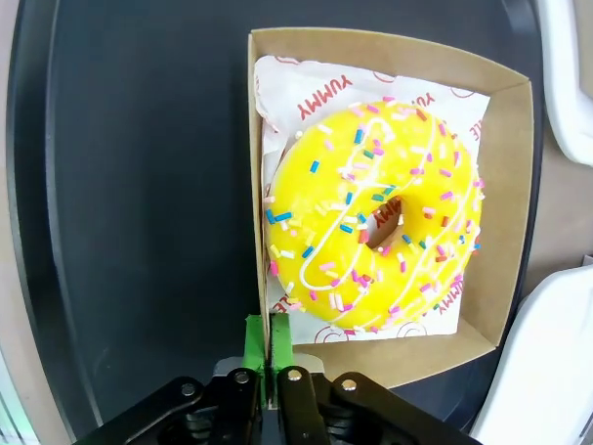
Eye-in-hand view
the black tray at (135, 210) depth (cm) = 13.6
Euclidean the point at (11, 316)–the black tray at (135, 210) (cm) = 8.7
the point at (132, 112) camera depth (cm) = 12.8
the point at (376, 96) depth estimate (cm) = 12.9
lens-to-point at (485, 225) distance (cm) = 15.8
